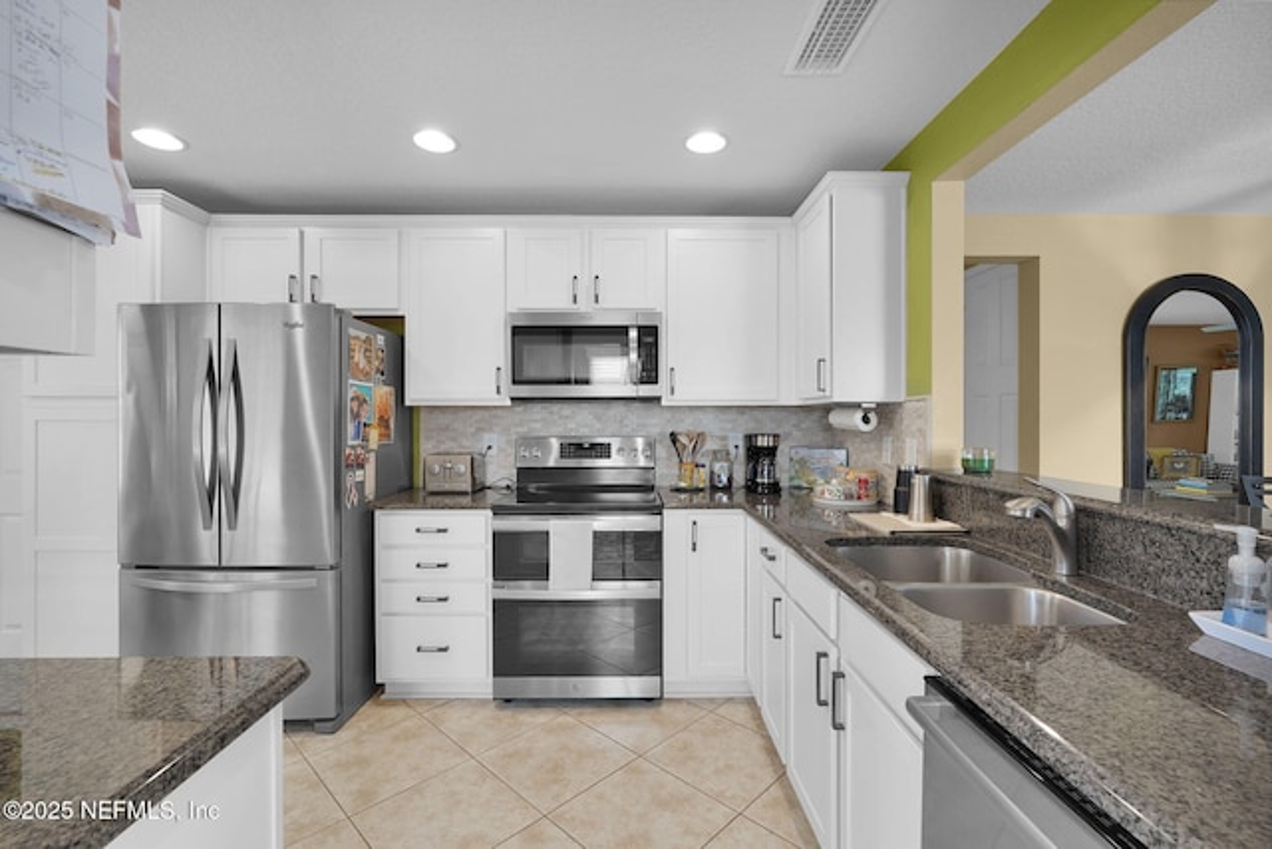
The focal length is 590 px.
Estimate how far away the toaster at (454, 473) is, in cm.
302.3
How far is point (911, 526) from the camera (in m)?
1.99
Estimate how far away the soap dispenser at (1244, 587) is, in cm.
98.1
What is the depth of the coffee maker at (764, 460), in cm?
313.1
